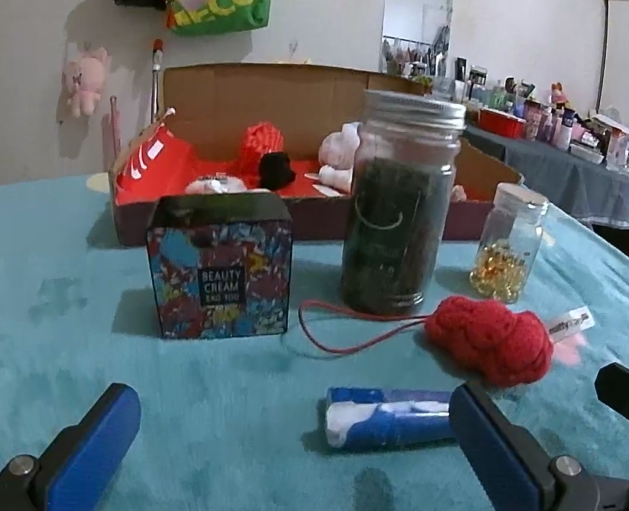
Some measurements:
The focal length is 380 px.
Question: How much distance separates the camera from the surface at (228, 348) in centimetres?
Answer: 18.4 cm.

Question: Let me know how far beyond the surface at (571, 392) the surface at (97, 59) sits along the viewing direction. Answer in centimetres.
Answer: 87.1 cm.

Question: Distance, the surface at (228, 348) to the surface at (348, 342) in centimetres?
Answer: 6.4 cm.

